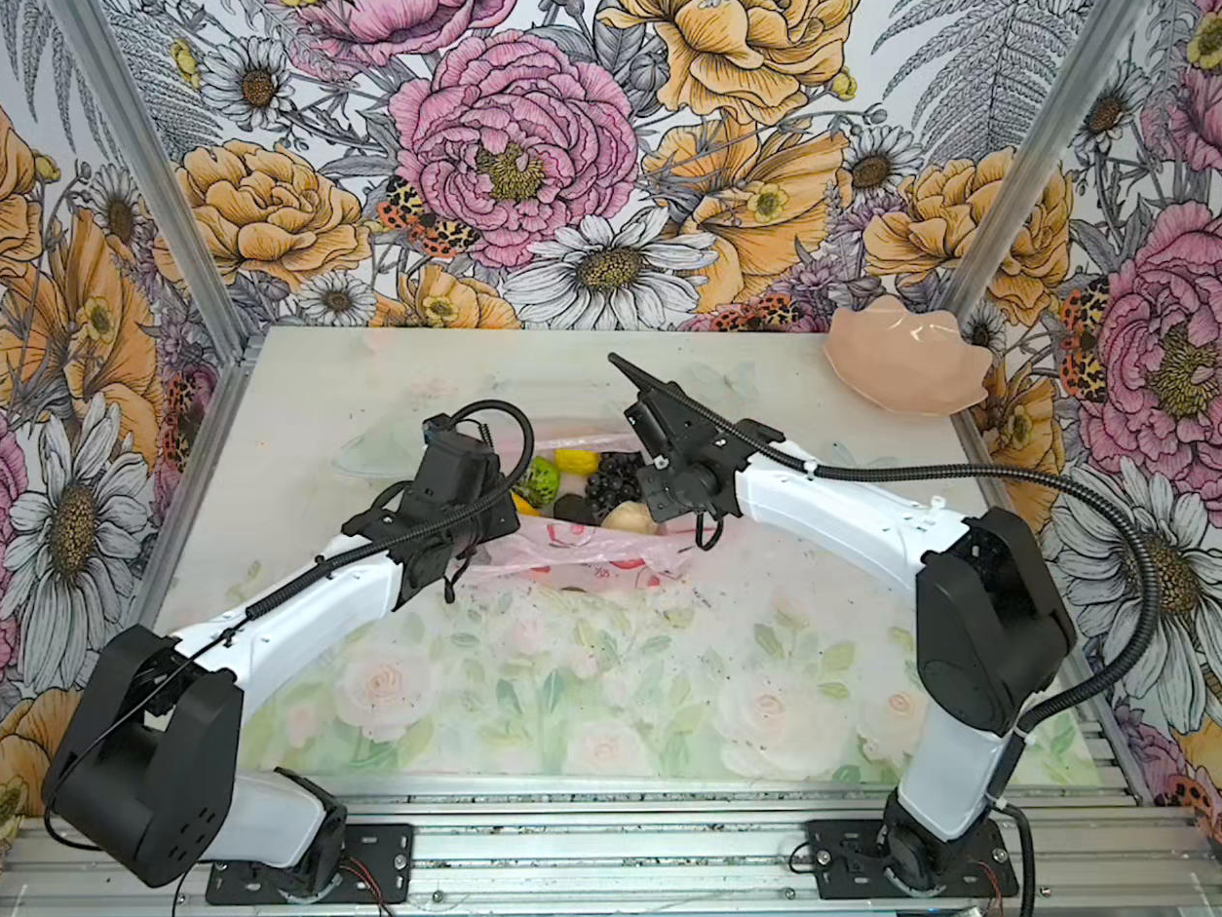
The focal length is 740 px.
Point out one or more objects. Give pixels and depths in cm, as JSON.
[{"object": "pink petal-shaped bowl", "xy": [912, 360], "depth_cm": 121.0}]
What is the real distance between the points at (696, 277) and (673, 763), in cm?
71.4
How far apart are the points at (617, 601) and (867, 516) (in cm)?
45.5
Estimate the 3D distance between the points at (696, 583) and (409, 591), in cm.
45.0
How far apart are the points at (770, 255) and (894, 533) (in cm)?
71.1
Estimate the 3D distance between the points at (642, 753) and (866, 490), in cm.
43.7
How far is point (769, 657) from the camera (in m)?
0.899
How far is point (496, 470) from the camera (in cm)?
71.6
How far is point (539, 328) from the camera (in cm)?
127.0
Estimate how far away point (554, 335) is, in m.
1.271
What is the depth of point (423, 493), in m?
0.675
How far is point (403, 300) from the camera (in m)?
1.226
